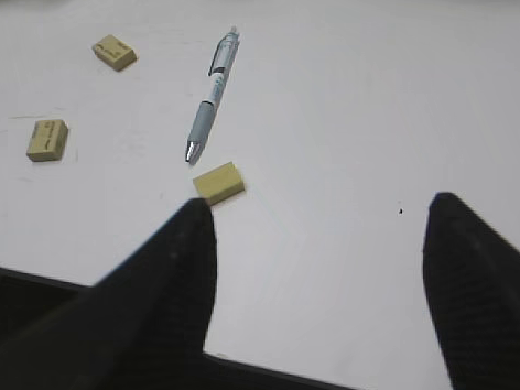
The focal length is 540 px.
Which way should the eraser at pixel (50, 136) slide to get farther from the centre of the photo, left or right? Left.
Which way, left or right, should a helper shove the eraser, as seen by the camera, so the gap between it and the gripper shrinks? Right.
